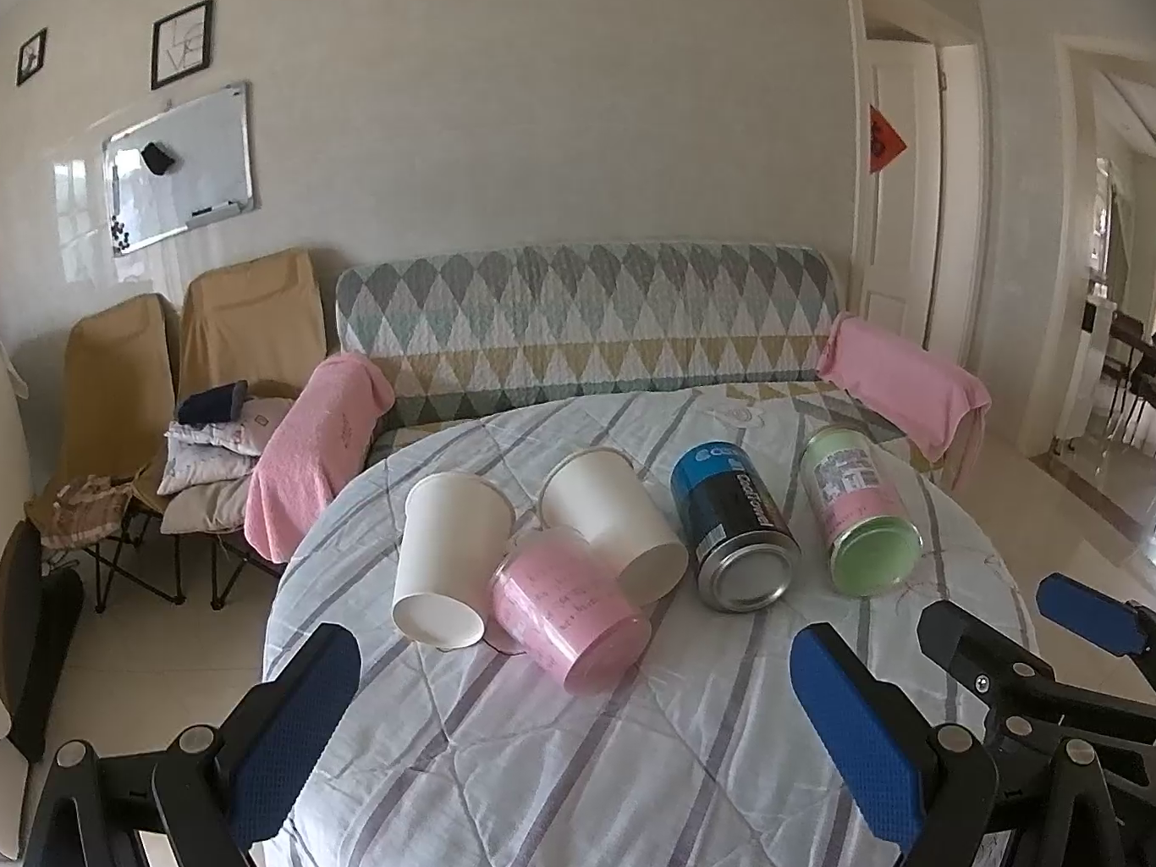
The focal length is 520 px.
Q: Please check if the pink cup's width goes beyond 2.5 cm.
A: Yes
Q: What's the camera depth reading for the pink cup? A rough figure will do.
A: Approximately 24 cm
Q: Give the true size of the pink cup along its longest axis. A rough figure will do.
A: Approximately 8 cm
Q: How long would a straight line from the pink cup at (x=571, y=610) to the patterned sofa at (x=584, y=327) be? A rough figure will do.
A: Approximately 124 cm
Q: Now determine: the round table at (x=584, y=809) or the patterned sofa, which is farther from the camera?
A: The patterned sofa
